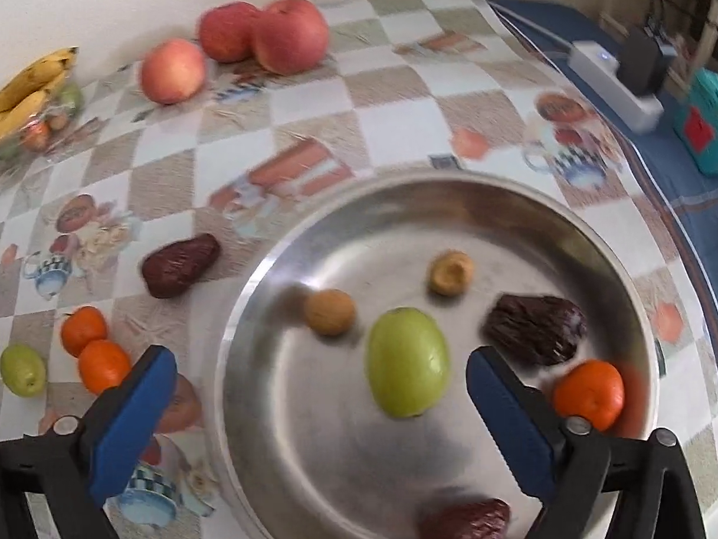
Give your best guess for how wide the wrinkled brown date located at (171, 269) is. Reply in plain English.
The width of the wrinkled brown date located at (171, 269) is 2.8 cm.
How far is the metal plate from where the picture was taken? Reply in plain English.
The metal plate sits 15.5 cm from the camera.
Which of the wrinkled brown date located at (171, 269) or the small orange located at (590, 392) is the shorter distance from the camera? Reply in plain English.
In the comparison between the wrinkled brown date located at (171, 269) and the small orange located at (590, 392), the closer to the camera is the small orange.
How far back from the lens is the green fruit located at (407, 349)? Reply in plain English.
The depth of the green fruit located at (407, 349) is 15.0 cm.
